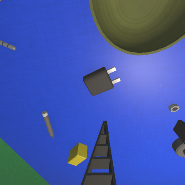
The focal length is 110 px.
### Estimate the distance between the camera and the nut at 174,108. (Unit: centimeters) Tell me briefly.
Approximately 22.9cm.

### Which of these is closer to the viewer: the block at 77,154 or the plug at 99,81? Tell me briefly.
the plug

### Taking point 180,27 as the reference, how far behind it is point 55,172 in depth, in centimeters? Tell me briefly.
31.1cm, approximately.

### distance camera the marker at 48,123
(Unit: centimeters) Tell me briefly.
The camera is 25.4cm from the marker at 48,123.

### Work out how far the marker at 48,123 is from the nut at 174,108. (Unit: centimeters) Tell me briefly.
It comes to 28.8cm.

